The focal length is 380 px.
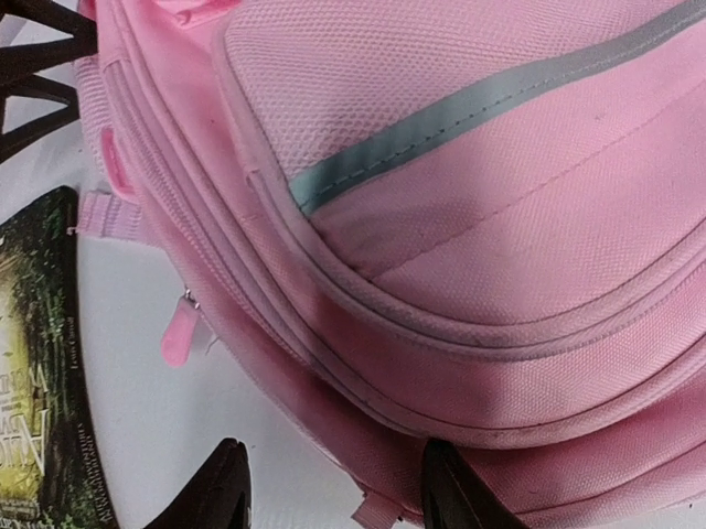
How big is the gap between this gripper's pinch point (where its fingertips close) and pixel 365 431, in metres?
0.008

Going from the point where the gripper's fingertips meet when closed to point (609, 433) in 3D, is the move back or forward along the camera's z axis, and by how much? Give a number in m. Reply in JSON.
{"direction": "back", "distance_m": 0.019}

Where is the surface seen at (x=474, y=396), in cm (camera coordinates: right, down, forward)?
(3.2, 3.2, 8.6)

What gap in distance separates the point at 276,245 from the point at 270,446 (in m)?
0.091

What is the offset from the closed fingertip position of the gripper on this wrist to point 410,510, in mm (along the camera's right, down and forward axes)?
(17, 19, -2)

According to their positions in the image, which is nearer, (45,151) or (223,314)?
(223,314)

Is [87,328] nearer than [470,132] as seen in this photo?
No

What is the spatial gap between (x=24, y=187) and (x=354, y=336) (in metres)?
0.279

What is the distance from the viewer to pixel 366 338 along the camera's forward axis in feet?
0.301

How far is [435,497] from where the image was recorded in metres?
0.085

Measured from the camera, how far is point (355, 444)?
0.318 ft

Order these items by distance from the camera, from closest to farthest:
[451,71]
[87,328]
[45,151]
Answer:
1. [451,71]
2. [87,328]
3. [45,151]

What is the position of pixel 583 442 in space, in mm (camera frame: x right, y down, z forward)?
(61, 46, 77)

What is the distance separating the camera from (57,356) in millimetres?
152

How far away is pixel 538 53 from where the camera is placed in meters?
0.071

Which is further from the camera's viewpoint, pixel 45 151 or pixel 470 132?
pixel 45 151

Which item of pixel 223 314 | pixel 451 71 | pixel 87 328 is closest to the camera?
pixel 451 71

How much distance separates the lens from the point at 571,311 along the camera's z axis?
0.246 feet

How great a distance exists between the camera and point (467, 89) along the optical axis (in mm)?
77

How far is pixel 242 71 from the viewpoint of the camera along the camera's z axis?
8.6 centimetres

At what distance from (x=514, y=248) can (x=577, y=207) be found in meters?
0.018

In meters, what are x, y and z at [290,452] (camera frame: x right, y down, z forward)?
(-0.022, 0.074, 0.138)

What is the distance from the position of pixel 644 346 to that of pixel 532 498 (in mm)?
48

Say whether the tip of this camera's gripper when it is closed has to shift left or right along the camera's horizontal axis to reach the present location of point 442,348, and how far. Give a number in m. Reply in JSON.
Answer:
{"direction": "right", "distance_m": 0.021}

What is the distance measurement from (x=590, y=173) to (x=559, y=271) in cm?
2.4

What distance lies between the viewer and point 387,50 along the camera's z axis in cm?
7.7

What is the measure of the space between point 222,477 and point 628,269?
100mm
